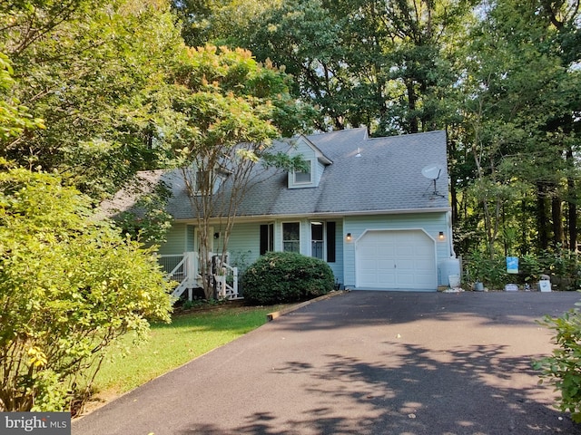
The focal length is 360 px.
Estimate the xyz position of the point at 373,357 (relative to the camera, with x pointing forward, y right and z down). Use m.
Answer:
(5.13, 1.17, 1.98)

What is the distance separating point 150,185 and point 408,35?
19.3 meters

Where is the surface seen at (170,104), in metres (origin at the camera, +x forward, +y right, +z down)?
(9.25, -3.06, -2.88)

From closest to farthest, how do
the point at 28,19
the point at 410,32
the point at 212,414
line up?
the point at 212,414 < the point at 28,19 < the point at 410,32

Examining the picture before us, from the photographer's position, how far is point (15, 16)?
5.38 metres

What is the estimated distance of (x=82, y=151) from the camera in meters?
7.90

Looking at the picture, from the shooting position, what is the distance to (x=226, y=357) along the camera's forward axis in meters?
5.51

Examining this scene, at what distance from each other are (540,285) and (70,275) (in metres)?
12.5

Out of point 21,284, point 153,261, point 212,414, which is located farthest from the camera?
point 153,261

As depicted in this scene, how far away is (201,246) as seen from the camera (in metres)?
12.4

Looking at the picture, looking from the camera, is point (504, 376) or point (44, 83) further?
point (44, 83)

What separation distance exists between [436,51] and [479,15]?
265cm

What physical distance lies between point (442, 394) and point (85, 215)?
6378 mm

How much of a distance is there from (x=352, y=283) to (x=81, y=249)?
10303 mm

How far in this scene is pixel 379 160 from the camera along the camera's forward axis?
47.7 feet

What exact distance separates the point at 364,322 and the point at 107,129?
6.79 metres

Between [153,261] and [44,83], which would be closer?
[153,261]

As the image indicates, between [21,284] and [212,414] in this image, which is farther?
[212,414]

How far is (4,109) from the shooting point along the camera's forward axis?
3.28m

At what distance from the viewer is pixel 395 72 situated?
814 inches

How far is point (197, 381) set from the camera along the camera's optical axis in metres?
4.55

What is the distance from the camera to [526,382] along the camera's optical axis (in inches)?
157

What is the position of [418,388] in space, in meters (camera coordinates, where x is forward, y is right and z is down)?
(4.00, 1.40, 1.88)
